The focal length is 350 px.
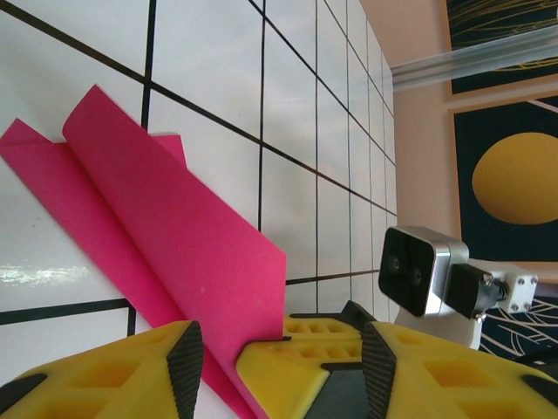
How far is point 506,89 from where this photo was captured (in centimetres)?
67.3

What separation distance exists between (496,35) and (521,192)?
0.973 feet

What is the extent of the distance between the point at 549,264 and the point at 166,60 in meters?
0.709

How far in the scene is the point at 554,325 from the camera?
1.936 feet

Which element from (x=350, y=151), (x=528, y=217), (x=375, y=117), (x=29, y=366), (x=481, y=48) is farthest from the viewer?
(x=481, y=48)

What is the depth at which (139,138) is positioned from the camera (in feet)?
0.412

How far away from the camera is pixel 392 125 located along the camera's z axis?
68.8 cm

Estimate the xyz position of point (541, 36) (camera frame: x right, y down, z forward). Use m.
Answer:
(0.485, -0.321, 0.627)

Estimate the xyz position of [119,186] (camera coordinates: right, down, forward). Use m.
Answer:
(-0.060, -0.009, 0.129)

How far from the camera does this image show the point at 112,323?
13.9cm

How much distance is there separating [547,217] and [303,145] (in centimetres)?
55.9

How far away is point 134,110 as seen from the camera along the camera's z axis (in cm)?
15.4

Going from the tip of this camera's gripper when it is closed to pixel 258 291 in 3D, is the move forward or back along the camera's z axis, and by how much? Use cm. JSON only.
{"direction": "forward", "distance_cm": 5.8}

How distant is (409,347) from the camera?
0.075 meters

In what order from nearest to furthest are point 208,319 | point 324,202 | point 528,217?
point 208,319 → point 324,202 → point 528,217

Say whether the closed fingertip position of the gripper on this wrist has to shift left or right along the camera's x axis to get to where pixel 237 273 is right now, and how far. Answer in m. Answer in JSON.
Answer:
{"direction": "left", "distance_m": 0.018}

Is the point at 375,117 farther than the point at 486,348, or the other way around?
the point at 486,348

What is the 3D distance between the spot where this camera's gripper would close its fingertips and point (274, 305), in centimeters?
6.3

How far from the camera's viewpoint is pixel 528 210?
629mm

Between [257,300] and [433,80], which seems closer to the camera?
[257,300]

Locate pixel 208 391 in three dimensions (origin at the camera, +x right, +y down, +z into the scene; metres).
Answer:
(-0.037, 0.097, 0.185)

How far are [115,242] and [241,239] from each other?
5.1 centimetres

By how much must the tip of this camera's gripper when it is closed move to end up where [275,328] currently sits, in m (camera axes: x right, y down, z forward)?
(-0.002, 0.020, 0.067)

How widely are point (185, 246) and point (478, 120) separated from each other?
731 mm

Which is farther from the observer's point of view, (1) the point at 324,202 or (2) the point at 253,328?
(1) the point at 324,202

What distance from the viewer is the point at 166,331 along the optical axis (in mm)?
84

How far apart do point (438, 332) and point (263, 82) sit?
0.654 feet
